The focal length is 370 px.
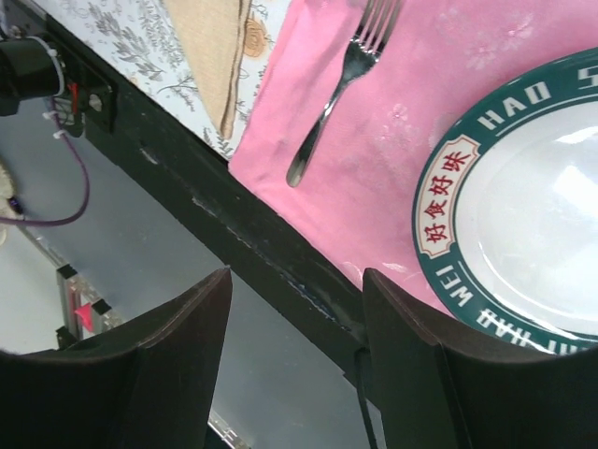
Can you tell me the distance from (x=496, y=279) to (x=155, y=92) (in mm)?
352

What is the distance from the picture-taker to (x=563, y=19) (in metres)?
0.176

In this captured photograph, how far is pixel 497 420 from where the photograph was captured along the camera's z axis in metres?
0.054

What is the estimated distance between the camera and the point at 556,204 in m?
0.215

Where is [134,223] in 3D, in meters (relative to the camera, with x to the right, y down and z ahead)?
(-0.235, -0.008, 0.520)

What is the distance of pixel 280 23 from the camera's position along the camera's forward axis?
0.265 meters

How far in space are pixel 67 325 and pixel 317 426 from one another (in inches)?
28.67

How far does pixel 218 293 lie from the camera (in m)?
0.126

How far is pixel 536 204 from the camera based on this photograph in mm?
220

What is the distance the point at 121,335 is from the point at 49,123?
57.8cm

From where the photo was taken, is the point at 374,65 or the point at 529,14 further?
the point at 374,65

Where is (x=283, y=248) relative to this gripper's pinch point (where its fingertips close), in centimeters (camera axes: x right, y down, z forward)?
(-1.5, 0.1, 22.5)

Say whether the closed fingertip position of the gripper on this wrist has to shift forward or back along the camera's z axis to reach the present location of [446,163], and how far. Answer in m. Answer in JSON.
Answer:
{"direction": "forward", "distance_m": 0.076}

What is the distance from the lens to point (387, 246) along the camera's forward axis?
0.295m

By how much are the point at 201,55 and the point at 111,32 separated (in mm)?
135

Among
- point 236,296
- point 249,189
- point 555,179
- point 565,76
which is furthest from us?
point 236,296

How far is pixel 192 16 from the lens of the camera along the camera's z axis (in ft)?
0.973

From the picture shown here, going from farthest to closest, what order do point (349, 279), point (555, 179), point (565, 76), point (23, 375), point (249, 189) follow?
point (249, 189), point (349, 279), point (555, 179), point (565, 76), point (23, 375)

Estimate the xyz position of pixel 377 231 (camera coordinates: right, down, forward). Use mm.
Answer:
(63, 2, 294)

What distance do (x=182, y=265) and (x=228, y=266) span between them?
0.316 feet

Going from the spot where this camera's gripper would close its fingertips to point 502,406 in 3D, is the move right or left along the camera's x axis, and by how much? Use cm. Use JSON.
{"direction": "right", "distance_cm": 3.1}

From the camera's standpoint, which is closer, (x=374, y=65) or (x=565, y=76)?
(x=565, y=76)

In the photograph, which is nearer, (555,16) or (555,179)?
(555,16)

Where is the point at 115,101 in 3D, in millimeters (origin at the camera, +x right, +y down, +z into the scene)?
(-211, -146, 417)

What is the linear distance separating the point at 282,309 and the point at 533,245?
264 millimetres

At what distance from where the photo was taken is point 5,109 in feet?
1.277

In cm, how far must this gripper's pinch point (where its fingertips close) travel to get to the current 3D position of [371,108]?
15.3
